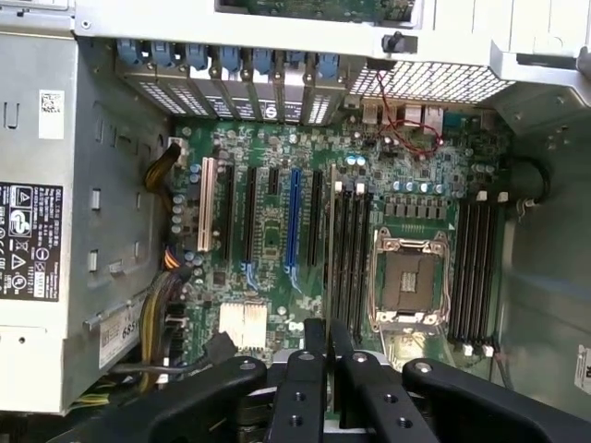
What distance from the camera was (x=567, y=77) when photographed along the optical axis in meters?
0.22

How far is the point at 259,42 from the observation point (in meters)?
0.19

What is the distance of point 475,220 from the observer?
353 mm

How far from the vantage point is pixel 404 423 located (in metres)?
0.07

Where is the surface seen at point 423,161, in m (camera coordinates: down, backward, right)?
(-0.062, -0.350, 0.124)

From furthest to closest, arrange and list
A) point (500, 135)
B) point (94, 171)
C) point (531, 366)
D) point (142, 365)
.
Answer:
point (500, 135), point (531, 366), point (142, 365), point (94, 171)

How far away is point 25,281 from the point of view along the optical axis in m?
0.20

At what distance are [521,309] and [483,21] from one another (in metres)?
0.29

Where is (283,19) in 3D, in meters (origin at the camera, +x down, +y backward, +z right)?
(-0.111, -0.194, -0.006)

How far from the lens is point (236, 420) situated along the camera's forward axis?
0.10 metres

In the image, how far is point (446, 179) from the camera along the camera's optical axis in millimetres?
352

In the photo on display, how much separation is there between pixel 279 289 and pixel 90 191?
0.19 m

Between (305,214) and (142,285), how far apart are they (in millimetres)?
159

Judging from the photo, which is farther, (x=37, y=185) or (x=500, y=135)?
(x=500, y=135)

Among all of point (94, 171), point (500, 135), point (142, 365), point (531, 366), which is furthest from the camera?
point (500, 135)

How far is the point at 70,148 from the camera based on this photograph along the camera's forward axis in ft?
0.65

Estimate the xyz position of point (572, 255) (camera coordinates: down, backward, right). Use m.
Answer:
(0.023, -0.278, 0.215)

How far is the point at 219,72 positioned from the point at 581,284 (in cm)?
30.1

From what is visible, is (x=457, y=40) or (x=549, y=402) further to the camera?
(x=549, y=402)

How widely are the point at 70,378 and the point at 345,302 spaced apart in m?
0.23

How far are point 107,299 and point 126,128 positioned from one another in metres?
0.12

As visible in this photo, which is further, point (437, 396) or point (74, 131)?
point (74, 131)

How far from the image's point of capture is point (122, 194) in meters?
0.26
